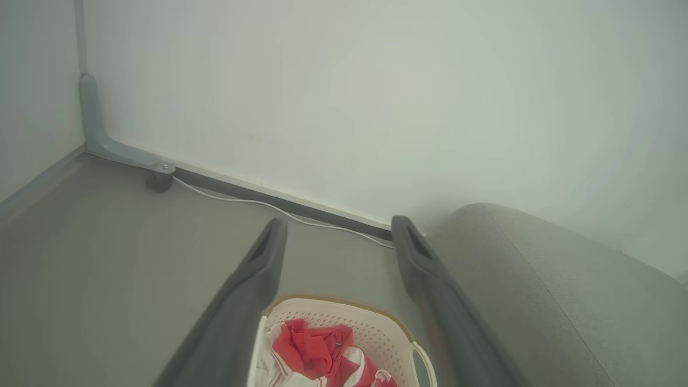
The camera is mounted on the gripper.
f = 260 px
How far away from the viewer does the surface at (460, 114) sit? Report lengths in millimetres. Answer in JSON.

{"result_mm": 685}

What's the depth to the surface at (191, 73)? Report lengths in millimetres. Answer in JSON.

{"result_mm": 589}

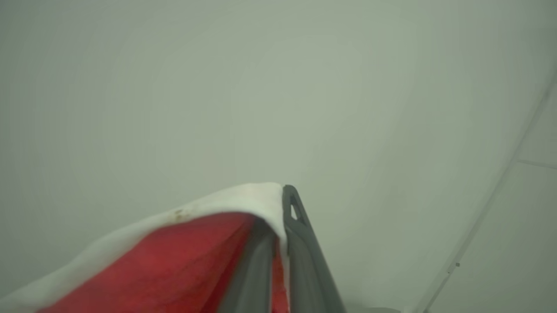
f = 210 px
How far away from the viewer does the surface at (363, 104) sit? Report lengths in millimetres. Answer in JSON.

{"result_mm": 452}

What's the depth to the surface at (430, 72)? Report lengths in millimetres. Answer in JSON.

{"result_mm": 479}

